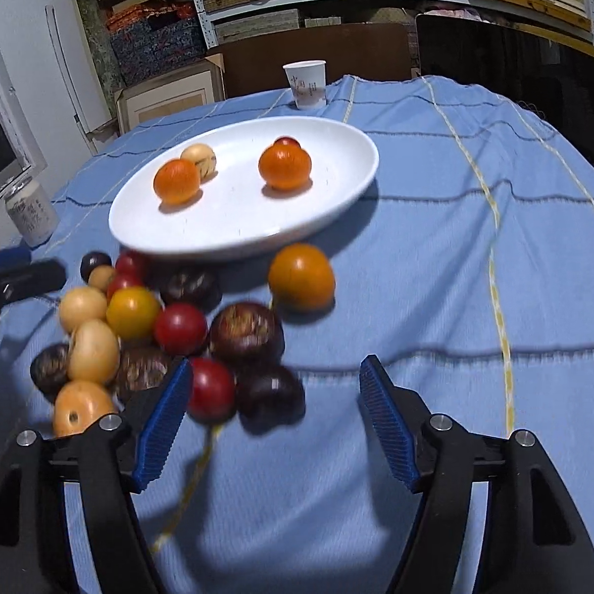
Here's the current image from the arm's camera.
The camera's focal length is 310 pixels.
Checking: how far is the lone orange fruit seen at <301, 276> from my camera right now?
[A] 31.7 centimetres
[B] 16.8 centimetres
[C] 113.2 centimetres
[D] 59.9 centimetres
[B] 16.8 centimetres
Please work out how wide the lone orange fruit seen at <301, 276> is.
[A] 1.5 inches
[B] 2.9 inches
[A] 1.5 inches
